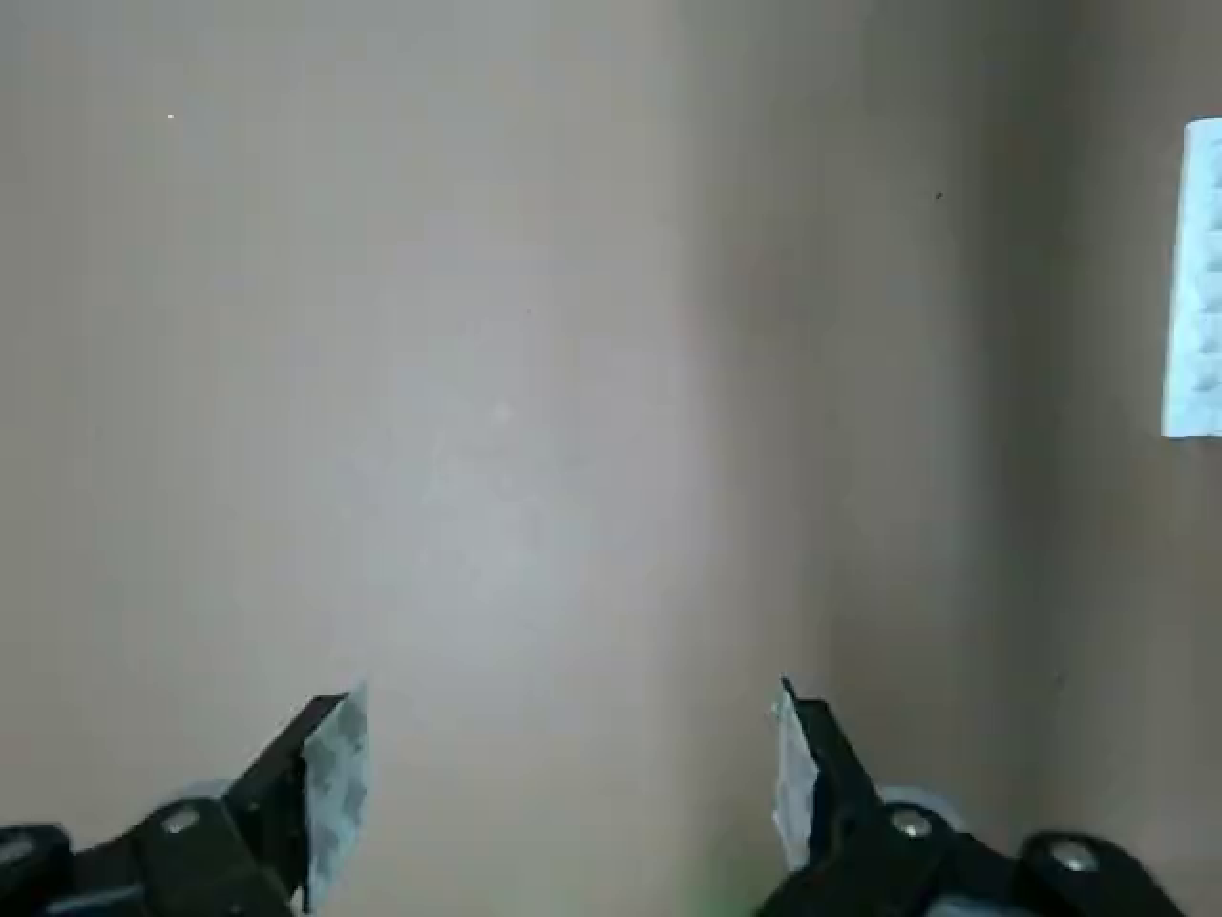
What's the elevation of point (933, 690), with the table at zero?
0.000m
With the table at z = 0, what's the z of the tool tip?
0.406m
